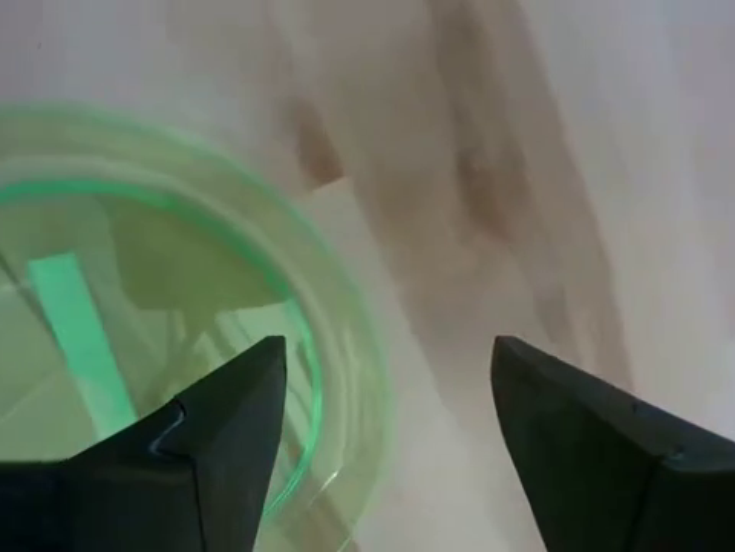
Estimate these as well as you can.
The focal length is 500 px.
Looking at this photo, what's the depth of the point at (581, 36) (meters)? 0.123 m
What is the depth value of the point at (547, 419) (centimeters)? 8.3 cm
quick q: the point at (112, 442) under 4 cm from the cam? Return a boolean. false
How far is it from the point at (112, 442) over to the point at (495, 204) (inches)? 4.1 in
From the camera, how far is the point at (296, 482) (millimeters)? 151 mm
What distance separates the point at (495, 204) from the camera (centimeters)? 13.3 cm
